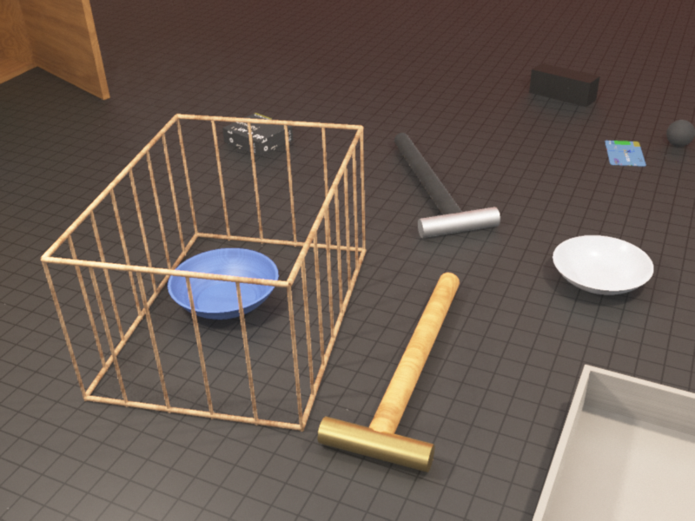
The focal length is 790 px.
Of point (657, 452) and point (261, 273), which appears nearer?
point (657, 452)

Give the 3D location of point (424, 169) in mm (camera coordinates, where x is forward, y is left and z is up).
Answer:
(1188, -116, 137)

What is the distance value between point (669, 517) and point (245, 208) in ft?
2.317

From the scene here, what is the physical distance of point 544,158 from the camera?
1260 mm

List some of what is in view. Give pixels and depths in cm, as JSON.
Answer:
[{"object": "hammer", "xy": [442, 199], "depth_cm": 111.6}, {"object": "box", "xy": [261, 135], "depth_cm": 129.8}]

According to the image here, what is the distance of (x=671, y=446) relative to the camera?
755 mm

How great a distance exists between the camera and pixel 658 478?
0.724m

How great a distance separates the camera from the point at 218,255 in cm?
100.4

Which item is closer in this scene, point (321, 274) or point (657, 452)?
point (657, 452)

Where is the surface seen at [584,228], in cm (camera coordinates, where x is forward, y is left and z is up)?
(108.4, -32.7, 4.4)

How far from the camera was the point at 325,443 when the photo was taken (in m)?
0.762

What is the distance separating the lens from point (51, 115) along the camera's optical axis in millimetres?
1464

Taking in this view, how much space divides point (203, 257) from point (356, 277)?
19.6cm

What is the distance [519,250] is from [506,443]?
0.345m

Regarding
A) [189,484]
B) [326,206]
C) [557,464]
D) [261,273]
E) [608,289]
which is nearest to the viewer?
[557,464]

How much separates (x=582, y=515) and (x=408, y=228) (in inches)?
19.74

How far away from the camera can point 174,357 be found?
88.9cm

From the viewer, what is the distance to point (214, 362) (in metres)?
0.880
